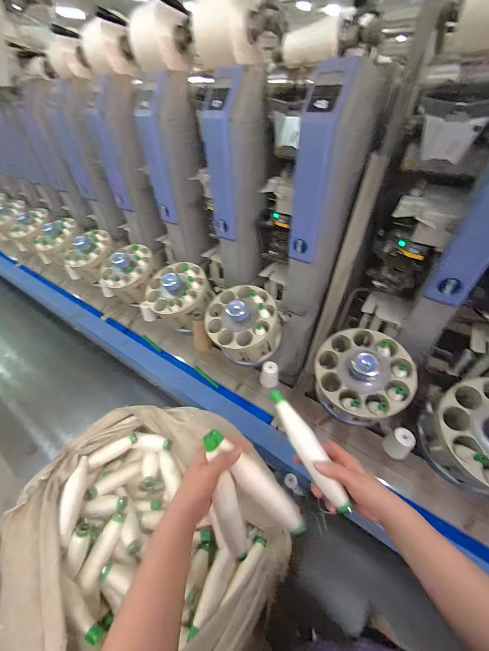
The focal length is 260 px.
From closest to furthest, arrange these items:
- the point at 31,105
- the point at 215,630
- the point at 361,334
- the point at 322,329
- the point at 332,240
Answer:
the point at 215,630 < the point at 361,334 < the point at 332,240 < the point at 322,329 < the point at 31,105

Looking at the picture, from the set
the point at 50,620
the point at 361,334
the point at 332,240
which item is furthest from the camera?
the point at 332,240

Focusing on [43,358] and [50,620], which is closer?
[50,620]

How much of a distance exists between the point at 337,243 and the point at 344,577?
1313 mm

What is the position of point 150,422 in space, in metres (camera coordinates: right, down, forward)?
(-0.234, 0.243, 0.637)

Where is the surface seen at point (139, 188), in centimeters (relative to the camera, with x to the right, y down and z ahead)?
(-50.1, -65.8, 122.1)

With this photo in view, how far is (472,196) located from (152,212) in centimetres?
123.9

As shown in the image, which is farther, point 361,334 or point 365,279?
point 365,279

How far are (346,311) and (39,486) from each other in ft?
3.44

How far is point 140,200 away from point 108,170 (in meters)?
0.18

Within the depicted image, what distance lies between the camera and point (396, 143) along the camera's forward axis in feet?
2.64

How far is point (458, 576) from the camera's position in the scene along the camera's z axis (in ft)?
1.03

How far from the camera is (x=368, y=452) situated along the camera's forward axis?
3.659ft

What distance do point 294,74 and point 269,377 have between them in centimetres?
90.5

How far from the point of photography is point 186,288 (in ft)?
3.28

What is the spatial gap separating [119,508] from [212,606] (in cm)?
25.3

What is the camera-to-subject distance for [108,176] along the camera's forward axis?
1228 mm

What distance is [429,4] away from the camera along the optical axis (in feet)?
2.26

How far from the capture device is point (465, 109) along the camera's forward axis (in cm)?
59.4

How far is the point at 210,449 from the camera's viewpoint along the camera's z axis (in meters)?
0.38

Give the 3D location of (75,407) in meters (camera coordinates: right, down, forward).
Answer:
(-1.136, 0.550, 1.714)

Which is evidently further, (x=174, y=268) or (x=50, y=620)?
(x=174, y=268)

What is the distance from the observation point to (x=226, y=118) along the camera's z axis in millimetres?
719
